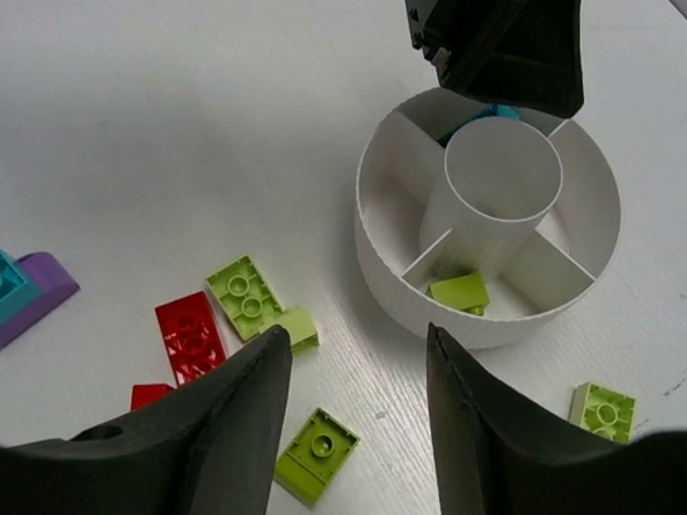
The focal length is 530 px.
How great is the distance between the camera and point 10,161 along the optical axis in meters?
0.403

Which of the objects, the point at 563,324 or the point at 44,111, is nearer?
the point at 563,324

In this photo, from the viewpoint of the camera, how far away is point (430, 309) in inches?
10.59

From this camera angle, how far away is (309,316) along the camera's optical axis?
35.7 cm

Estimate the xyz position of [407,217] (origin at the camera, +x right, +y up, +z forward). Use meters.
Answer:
(0.044, 0.027, 0.363)

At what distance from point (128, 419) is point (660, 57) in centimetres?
51.8

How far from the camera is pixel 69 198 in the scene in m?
0.391

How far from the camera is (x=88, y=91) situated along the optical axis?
42.8cm

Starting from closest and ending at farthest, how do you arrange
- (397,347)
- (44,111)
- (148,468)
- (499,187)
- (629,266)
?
(148,468), (499,187), (397,347), (629,266), (44,111)

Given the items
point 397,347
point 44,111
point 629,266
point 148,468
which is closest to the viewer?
point 148,468

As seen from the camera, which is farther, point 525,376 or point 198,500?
point 525,376

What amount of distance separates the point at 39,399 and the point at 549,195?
0.325 meters

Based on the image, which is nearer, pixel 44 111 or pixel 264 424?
pixel 264 424

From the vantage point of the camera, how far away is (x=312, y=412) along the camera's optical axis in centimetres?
33.2

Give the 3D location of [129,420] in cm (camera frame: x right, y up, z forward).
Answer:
(-3.3, -2.6, 8.4)

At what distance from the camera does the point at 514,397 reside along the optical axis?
0.301 feet

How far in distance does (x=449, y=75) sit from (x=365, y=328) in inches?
6.97

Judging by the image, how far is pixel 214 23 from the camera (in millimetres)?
457

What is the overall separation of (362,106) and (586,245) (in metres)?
0.205

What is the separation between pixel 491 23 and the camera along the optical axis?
0.216 metres

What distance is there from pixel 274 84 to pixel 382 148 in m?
0.155

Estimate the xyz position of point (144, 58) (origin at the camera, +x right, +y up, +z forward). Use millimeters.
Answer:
(-159, 159, 442)

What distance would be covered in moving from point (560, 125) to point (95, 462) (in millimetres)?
286
